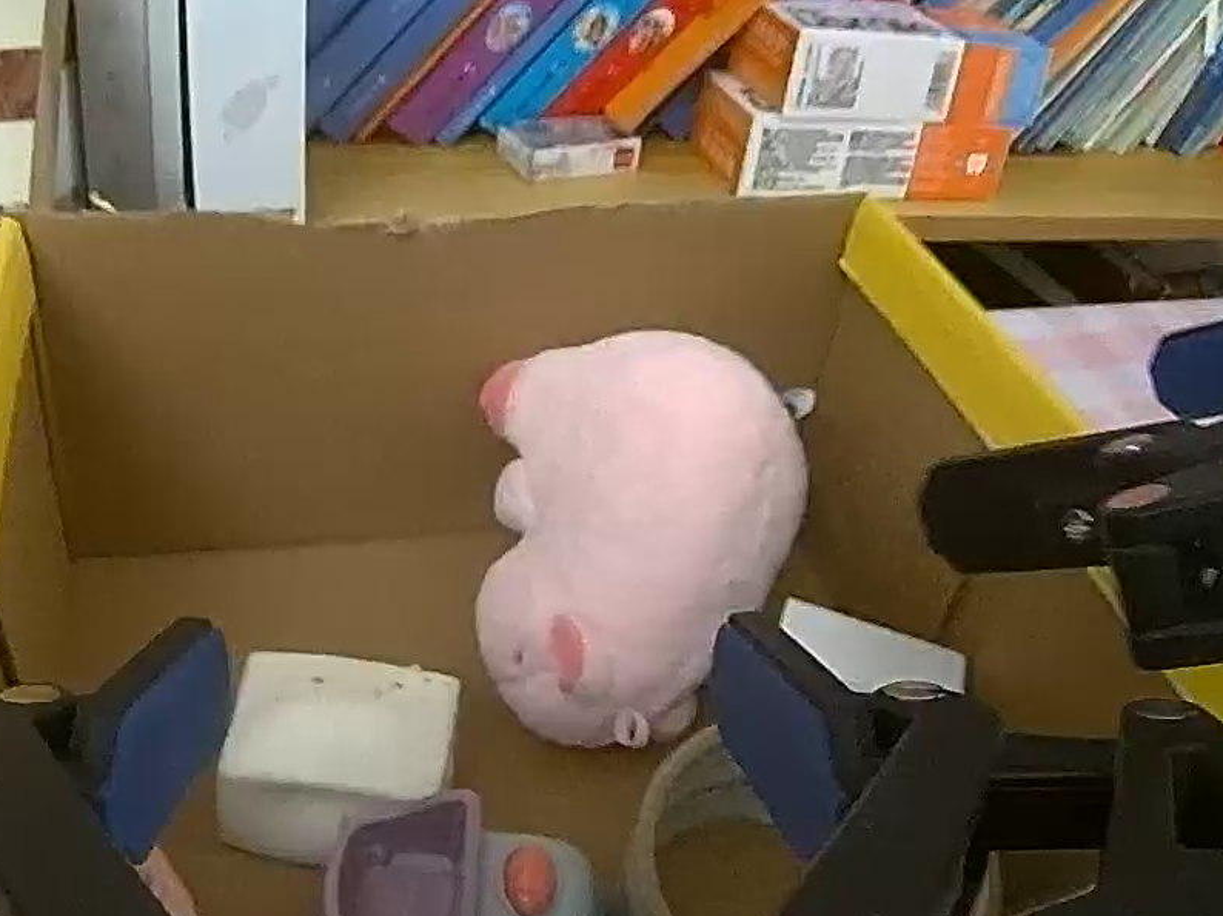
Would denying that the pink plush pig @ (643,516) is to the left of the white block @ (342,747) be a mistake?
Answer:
no
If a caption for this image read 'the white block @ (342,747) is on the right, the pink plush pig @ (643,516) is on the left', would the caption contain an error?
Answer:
yes
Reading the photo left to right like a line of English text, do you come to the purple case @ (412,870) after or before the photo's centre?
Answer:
before
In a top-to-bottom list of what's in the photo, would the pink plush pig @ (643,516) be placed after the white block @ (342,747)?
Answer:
no
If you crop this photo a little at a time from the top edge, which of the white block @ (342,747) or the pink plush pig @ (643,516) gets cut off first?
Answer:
the pink plush pig
